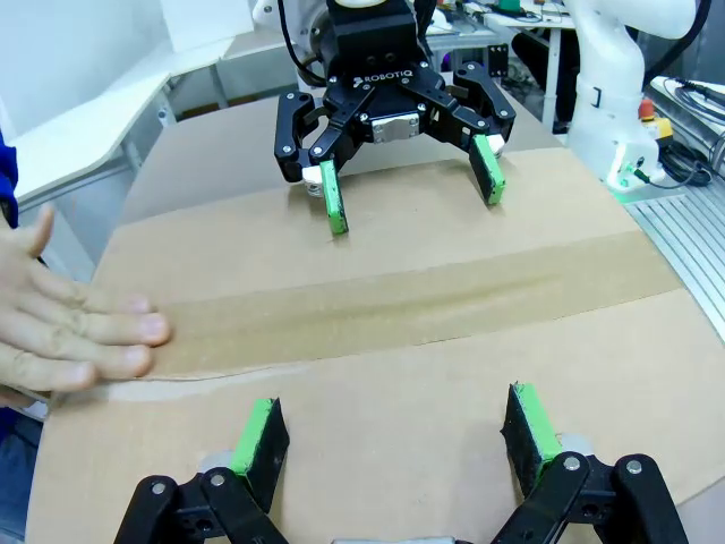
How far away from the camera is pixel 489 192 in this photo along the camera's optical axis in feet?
0.84

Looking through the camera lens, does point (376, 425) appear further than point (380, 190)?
No

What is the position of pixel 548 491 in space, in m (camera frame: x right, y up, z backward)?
(0.046, -0.049, -0.080)

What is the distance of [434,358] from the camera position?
7.27 inches

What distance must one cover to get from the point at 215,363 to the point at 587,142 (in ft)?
1.85

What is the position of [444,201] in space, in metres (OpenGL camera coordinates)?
(0.064, 0.056, -0.279)

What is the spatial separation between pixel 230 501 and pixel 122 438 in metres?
0.11

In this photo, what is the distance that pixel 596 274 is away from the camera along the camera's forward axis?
0.20 metres

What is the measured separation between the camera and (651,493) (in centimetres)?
6.7

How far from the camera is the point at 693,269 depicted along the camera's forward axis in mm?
371

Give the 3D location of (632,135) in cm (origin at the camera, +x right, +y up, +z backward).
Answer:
(40.0, 20.8, -46.8)

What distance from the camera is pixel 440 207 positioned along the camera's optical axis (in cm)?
27.4

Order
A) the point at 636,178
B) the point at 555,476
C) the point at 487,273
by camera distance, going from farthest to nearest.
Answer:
the point at 636,178 > the point at 487,273 > the point at 555,476

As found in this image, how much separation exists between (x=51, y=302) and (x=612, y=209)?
366mm

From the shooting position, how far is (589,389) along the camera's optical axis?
0.525 ft

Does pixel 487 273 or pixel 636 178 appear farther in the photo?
pixel 636 178

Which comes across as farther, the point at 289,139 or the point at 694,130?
the point at 694,130

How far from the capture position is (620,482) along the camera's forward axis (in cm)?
7.5

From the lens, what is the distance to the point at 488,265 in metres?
0.23

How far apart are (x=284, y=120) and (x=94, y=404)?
218mm

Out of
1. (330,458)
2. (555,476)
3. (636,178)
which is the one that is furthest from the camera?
(636,178)

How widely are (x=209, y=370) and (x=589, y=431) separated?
174 mm

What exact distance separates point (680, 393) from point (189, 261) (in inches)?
11.65
